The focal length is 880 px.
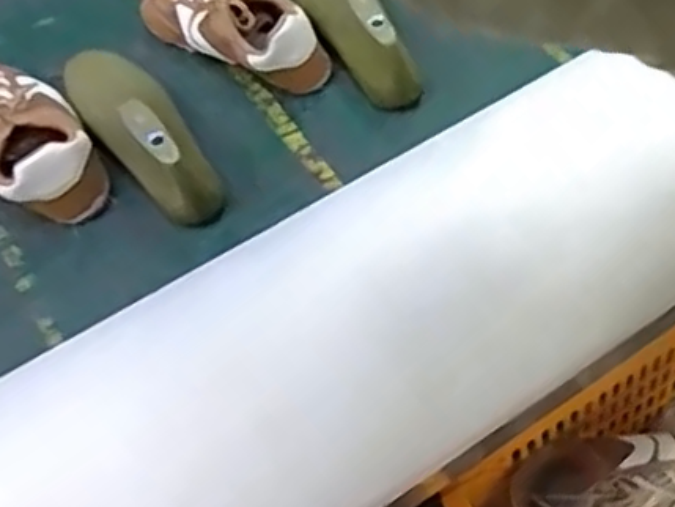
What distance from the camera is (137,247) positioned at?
807mm

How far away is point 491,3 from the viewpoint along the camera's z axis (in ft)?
1.366

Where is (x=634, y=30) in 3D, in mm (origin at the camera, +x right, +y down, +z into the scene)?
(176, -132, 500)

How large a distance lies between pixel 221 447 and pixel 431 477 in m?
0.149

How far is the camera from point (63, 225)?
828 mm

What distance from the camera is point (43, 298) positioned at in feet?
2.632

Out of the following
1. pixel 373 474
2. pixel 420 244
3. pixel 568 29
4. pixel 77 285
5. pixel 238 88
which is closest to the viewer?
pixel 568 29

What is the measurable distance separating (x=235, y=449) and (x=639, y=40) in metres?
0.389

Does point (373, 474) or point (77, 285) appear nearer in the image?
point (373, 474)

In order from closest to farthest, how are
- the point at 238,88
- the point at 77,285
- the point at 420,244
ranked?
the point at 420,244 → the point at 77,285 → the point at 238,88

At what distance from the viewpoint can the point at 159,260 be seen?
0.794 metres

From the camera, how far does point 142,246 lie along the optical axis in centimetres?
80.6

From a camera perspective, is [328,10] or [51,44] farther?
[51,44]

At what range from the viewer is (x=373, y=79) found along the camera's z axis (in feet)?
2.681

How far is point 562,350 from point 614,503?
0.522 ft

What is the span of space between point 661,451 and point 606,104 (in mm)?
293

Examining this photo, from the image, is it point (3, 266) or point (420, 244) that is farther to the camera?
point (3, 266)

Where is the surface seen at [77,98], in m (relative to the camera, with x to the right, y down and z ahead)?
(-0.216, -0.134, 0.830)

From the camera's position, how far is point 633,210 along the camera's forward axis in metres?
0.658

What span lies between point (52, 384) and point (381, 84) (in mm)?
370

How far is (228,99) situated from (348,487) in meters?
0.440

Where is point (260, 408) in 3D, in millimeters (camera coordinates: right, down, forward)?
(-51, 111, 658)

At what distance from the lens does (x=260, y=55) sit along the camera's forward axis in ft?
2.788
